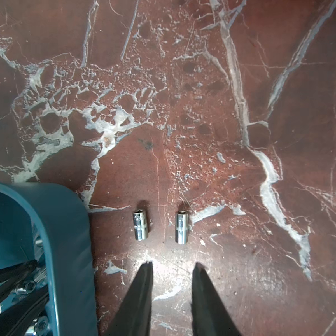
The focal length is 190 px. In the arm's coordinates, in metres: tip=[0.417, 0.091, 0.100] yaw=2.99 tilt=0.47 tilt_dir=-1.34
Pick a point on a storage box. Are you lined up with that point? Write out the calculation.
Storage box: pixel (69, 232)
Going straight down, the gripper lands at: (186, 223)
Error right in the image ≈ -0.094 m
Error up in the image ≈ -0.005 m
Image right, in the arm's axes = (cos(yaw), sin(yaw)) = (cos(2.99), sin(2.99)) = (-0.989, 0.151)
Image up, in the arm's axes = (-sin(yaw), cos(yaw)) = (-0.151, -0.989)
Move = error right × image right + error up × image up = -0.094 × (-0.989, 0.151) + (-0.005) × (-0.151, -0.989) = (0.094, -0.009) m
New position = tip + move = (0.417, 0.091) + (0.094, -0.009) = (0.511, 0.082) m
Length of the move = √(0.094² + (-0.009)²) = 0.094 m
Lined up (within 0.02 m)? 0.094 ≥ 0.02, so no
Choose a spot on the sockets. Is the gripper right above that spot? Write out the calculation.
Sockets: pixel (141, 225)
Going straight down, the gripper lands at: (186, 223)
Error right in the image ≈ -0.043 m
Error up in the image ≈ -0.005 m
Image right, in the arm's axes = (cos(yaw), sin(yaw)) = (cos(2.99), sin(2.99)) = (-0.989, 0.151)
Image up, in the arm's axes = (-sin(yaw), cos(yaw)) = (-0.151, -0.989)
Move = error right × image right + error up × image up = -0.043 × (-0.989, 0.151) + (-0.005) × (-0.151, -0.989) = (0.043, -0.002) m
New position = tip + move = (0.417, 0.091) + (0.043, -0.002) = (0.460, 0.089) m
Length of the move = √(0.043² + (-0.002)²) = 0.043 m
Lined up (within 0.02 m)? 0.043 ≥ 0.02, so no
